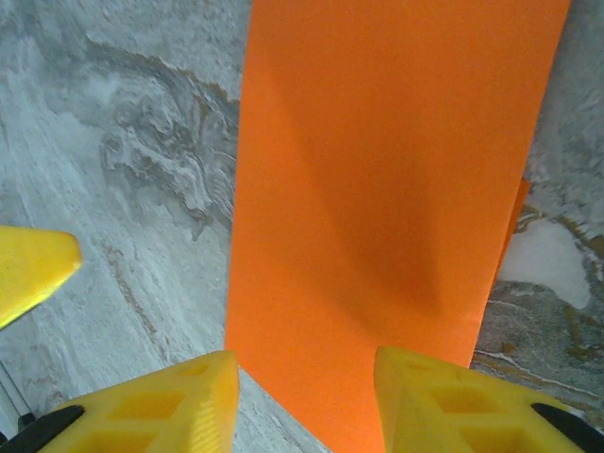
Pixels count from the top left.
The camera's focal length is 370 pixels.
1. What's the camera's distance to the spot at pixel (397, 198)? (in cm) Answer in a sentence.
From where the picture was taken, the spot at pixel (397, 198) is about 10.3 centimeters away.
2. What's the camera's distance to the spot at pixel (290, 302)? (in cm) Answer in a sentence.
From where the picture was taken, the spot at pixel (290, 302) is about 13.3 centimeters away.
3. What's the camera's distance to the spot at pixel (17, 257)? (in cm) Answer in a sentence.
From where the picture was taken, the spot at pixel (17, 257) is about 14.7 centimeters away.
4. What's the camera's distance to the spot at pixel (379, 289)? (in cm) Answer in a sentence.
From where the picture was taken, the spot at pixel (379, 289) is about 11.0 centimeters away.
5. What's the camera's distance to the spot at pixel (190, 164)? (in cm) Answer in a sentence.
From where the picture was taken, the spot at pixel (190, 164) is about 16.6 centimeters away.
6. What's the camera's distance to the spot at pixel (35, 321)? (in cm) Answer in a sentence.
From where the picture was taken, the spot at pixel (35, 321) is about 32.7 centimeters away.
